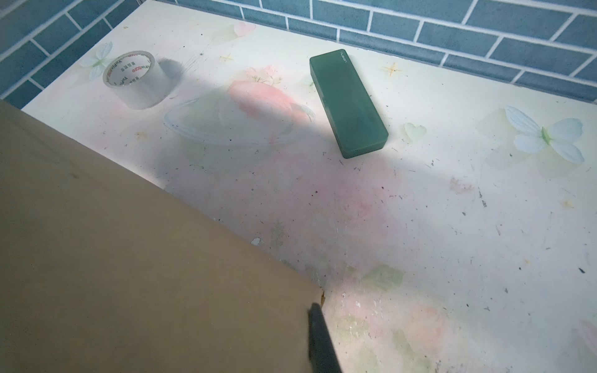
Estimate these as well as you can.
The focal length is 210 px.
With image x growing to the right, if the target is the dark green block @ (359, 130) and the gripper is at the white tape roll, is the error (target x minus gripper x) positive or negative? positive
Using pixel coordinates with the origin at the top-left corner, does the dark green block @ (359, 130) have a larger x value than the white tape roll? yes
